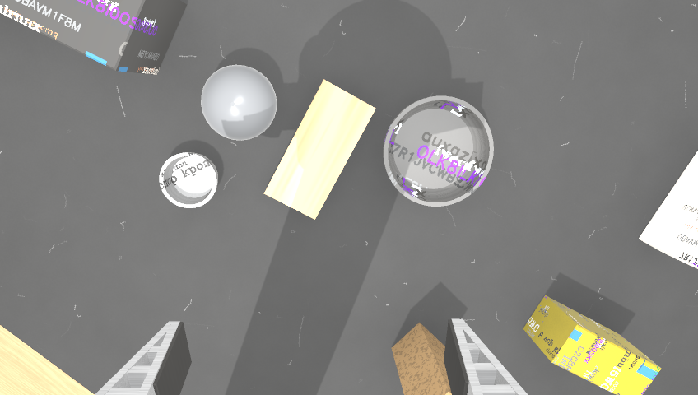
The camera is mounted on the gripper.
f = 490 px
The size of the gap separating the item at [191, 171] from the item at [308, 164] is 0.027 meters.
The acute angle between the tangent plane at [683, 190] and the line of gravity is 0°.
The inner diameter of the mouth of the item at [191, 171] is 0.028 meters.
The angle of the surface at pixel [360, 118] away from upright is 90°.
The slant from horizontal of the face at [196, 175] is 0°.
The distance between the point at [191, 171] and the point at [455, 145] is 0.157 meters.
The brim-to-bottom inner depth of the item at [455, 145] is 0.014 meters.
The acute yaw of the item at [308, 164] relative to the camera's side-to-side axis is 61°.
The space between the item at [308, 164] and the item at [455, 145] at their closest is 0.012 meters.
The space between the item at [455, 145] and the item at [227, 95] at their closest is 0.063 meters.
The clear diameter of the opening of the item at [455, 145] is 0.059 meters.
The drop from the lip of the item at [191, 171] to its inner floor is 0.011 meters.
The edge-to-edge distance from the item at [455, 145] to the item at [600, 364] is 0.091 meters.
